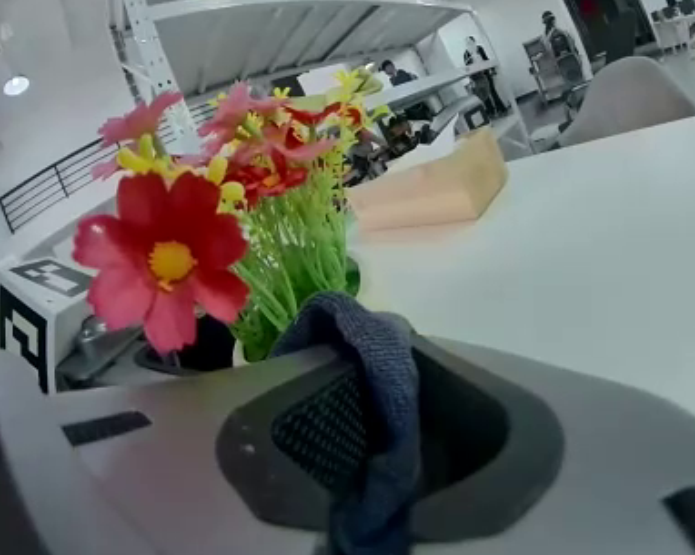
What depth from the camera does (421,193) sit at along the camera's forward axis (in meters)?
0.32

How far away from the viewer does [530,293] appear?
6.53 inches

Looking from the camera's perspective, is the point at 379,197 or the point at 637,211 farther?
the point at 379,197

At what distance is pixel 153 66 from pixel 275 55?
76.7 cm

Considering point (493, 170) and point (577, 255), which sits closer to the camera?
point (577, 255)

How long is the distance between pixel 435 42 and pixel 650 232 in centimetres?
227.6

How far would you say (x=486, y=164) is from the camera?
28.5 cm

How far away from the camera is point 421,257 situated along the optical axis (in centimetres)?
28.9

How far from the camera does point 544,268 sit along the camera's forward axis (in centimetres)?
17.3

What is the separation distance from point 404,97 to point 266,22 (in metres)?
0.57

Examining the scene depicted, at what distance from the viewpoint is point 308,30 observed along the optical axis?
863 millimetres

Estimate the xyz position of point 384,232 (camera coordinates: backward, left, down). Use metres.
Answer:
(-0.421, -0.057, -0.069)

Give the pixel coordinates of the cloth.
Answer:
[377,461]

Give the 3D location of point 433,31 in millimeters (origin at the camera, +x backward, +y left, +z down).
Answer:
(-1427, -587, -1779)

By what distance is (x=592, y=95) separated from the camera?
21.90 inches

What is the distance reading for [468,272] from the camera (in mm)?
225

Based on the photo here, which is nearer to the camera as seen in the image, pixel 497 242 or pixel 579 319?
pixel 579 319

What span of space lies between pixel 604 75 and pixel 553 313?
1013 mm
